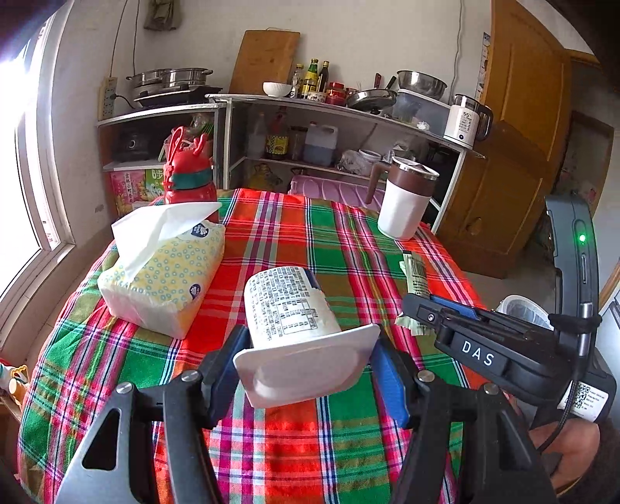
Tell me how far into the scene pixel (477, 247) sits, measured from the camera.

Pixel (477, 247) sits 118.9cm from the camera.

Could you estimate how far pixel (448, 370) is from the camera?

In this image, the depth of pixel (448, 370) is roughly 20.6cm.

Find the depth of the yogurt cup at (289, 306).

The yogurt cup at (289, 306) sits 10.9cm from the camera.

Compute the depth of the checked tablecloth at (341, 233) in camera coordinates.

In this image, the depth of the checked tablecloth at (341, 233) is roughly 38.6cm.

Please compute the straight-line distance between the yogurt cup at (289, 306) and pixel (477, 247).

The yogurt cup at (289, 306) and pixel (477, 247) sit about 151.6cm from each other.

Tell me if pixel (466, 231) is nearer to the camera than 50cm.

No.

